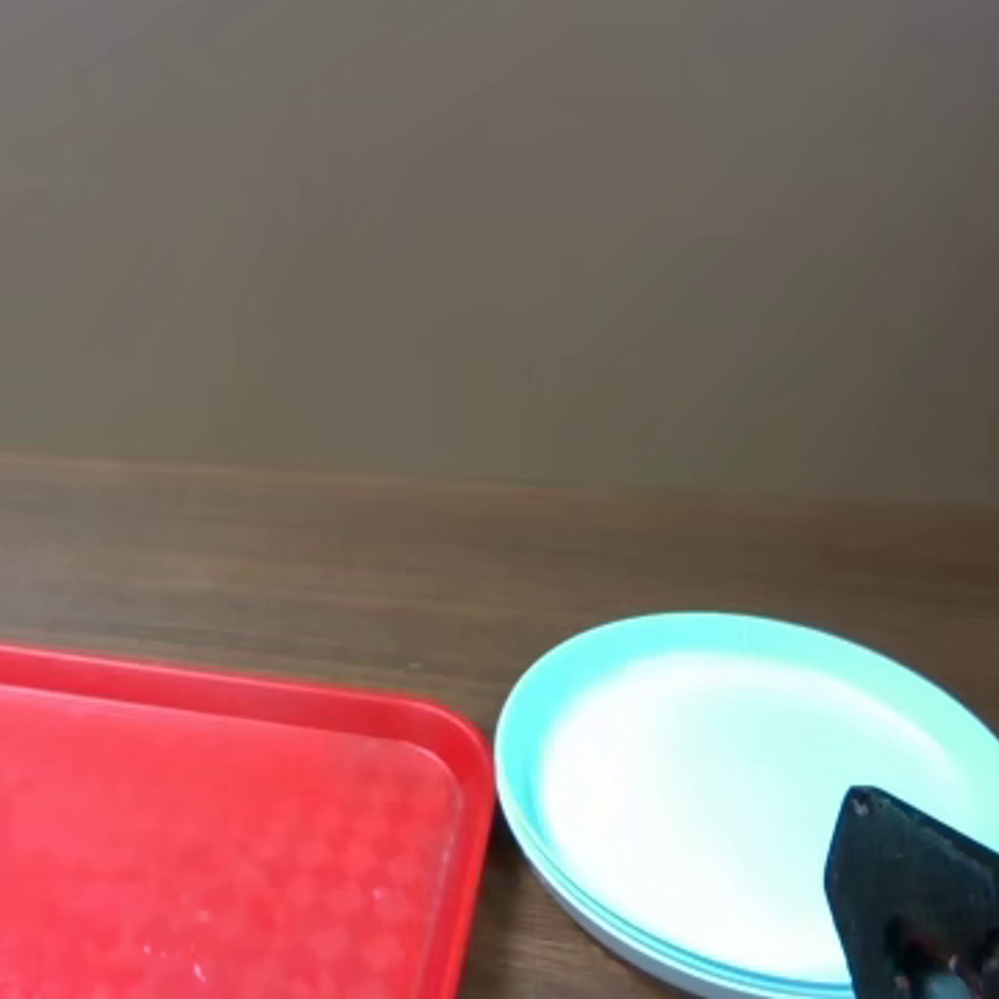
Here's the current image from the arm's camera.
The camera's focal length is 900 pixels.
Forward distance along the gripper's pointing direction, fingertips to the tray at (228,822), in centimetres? That'd be 18.9 cm.
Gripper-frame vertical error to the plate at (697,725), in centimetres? Move the gripper 17.3 cm down.
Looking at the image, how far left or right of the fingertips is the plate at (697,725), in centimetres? That's 12.5 cm right.
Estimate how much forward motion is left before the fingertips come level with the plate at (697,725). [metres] 0.233 m more.
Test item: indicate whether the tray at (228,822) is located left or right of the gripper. Left!
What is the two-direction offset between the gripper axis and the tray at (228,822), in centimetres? It's 6.6 cm left and 18.6 cm down in the gripper's frame.
